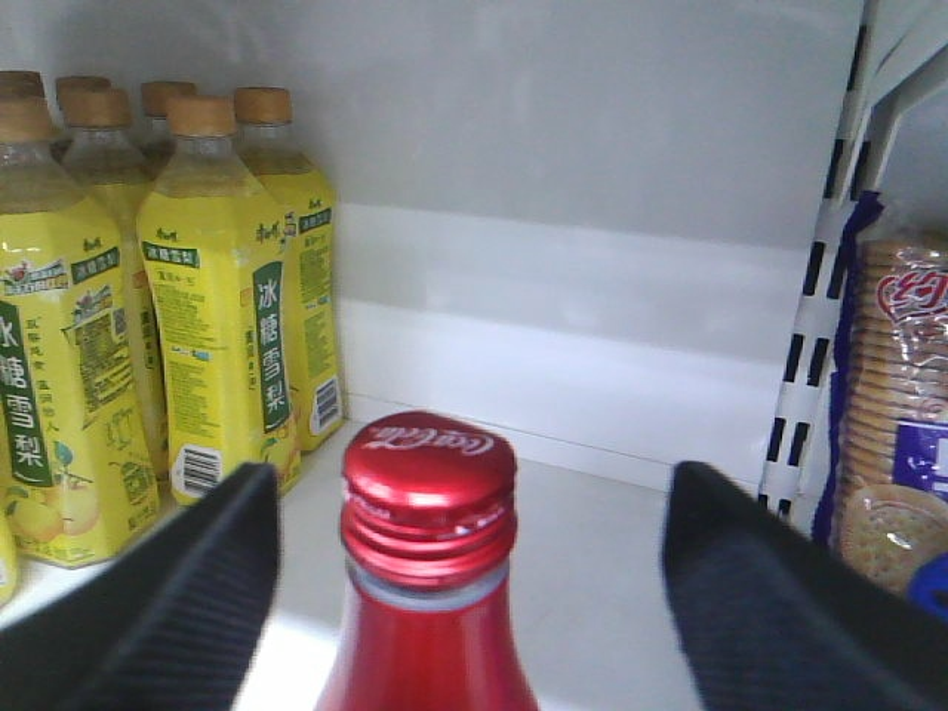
Does the end effector need a leftward or rightward shift to align with the cookie pack at (896,416)? -> It's right for the cookie pack at (896,416).
How far must you still advance to be level with the cookie pack at (896,416)? -> 16.9 centimeters ahead.
